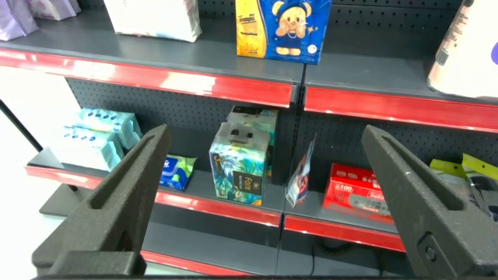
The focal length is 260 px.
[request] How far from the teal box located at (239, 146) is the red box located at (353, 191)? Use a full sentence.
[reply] The segment joining the red box located at (353, 191) and the teal box located at (239, 146) has a length of 12.2 inches.
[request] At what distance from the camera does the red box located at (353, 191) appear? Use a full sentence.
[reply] The distance from the camera to the red box located at (353, 191) is 25.3 inches.
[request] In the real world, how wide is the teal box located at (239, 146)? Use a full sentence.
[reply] The teal box located at (239, 146) has a width of 5.4 inches.
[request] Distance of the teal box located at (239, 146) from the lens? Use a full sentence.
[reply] Relative to the camera, the teal box located at (239, 146) sits at a depth of 24.2 inches.
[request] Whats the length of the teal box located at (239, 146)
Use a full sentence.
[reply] The overall length of the teal box located at (239, 146) works out to 8.3 inches.
